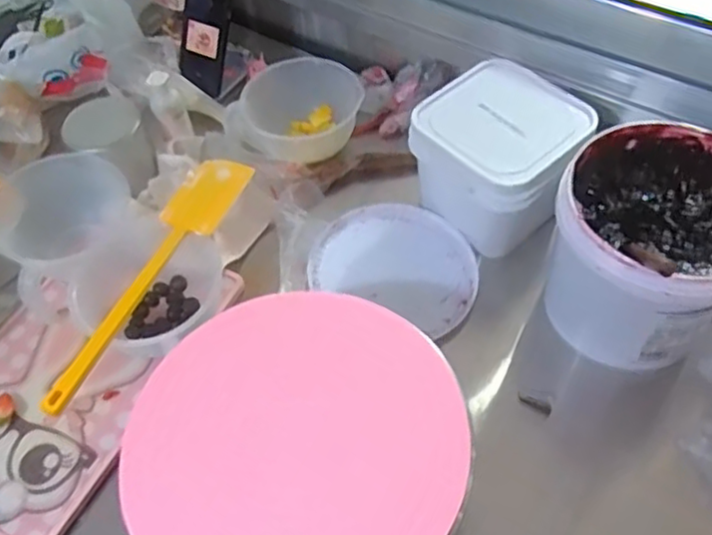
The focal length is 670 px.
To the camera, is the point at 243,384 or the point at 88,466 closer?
the point at 243,384

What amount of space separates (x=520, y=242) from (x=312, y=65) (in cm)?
37.1

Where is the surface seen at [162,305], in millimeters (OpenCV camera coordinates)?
(-220, 44, 755)

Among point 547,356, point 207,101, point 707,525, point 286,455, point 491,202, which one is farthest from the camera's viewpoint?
point 207,101

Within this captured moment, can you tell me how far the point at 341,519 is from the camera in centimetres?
52.4

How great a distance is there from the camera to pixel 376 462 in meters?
0.540

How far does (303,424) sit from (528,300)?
378mm

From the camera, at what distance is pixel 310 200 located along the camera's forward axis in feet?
2.793

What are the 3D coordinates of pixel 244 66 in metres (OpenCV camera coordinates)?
(-0.172, -0.310, 1.026)

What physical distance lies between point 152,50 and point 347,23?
291mm

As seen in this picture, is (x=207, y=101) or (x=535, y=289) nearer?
(x=535, y=289)

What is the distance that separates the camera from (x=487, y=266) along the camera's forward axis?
83.4cm

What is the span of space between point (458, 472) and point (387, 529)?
2.82 inches

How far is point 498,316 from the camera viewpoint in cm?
84.4

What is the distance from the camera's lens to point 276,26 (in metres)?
1.089

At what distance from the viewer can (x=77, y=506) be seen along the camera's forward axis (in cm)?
65.0

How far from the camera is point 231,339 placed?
1.931 feet

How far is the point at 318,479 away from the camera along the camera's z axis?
54.1 cm

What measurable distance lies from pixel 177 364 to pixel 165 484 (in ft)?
0.340

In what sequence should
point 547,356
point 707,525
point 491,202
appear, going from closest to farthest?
point 707,525 → point 491,202 → point 547,356

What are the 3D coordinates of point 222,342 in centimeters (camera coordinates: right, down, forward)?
(-11.8, 6.7, 58.9)

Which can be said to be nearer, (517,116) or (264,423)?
(264,423)

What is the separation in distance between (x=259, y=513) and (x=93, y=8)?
0.726 m
